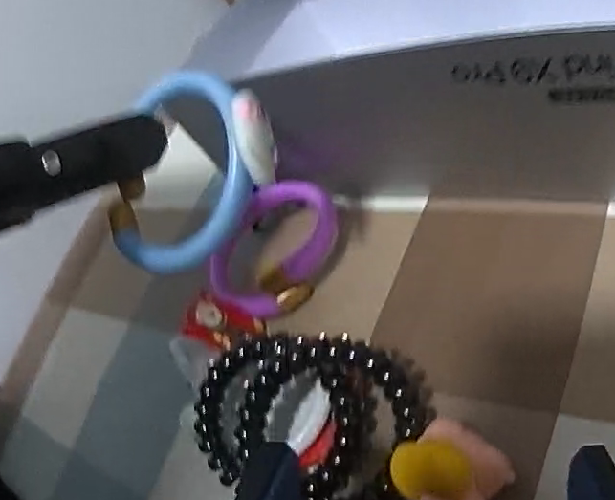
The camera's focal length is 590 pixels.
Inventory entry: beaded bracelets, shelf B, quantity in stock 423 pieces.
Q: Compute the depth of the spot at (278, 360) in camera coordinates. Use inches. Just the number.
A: 6.3
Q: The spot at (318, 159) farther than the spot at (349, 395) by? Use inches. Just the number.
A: 2.1
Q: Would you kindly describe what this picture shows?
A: A dark gripper-like tool is by a light blue ring-shaped band, with a purple band, black beaded bracelets and some small colourful items on a checked surface beside a grey panel with writing on it.
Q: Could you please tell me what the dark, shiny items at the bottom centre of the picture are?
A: Black beaded bracelets
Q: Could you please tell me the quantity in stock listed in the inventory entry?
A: The listed quantity in stock is 423 pieces.
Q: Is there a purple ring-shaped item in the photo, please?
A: Yes, there is a purple ring-shaped item in the photo.
